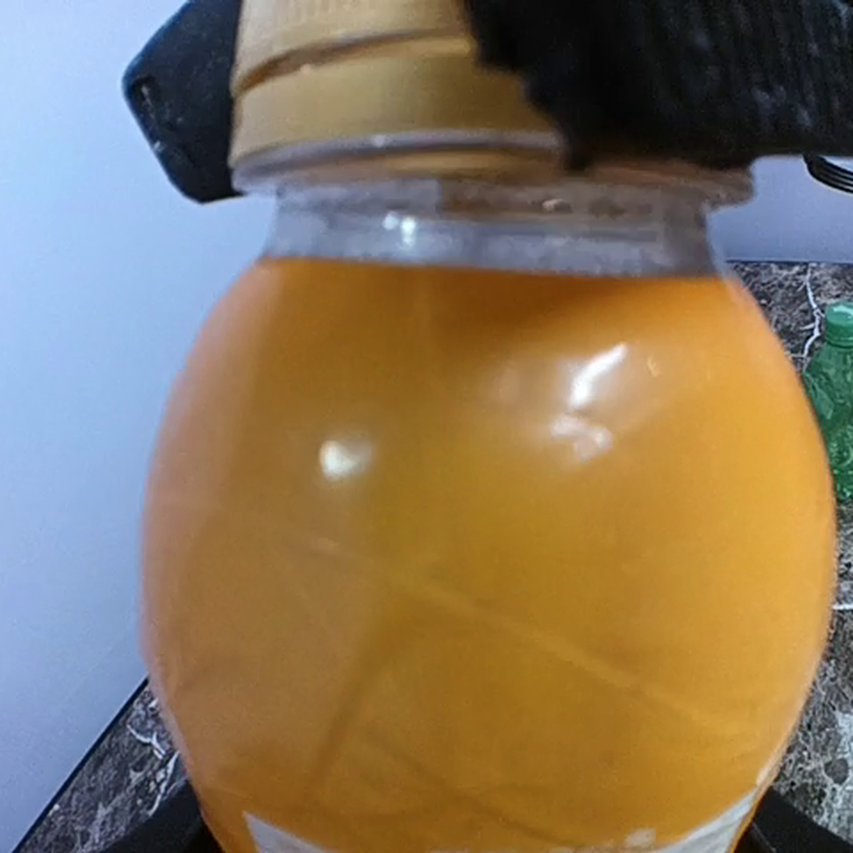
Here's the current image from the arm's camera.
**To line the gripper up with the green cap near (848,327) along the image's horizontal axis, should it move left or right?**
right

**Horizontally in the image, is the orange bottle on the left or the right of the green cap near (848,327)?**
left

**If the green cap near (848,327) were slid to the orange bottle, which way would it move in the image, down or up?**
down

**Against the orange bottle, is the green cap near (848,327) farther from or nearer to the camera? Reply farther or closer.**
farther

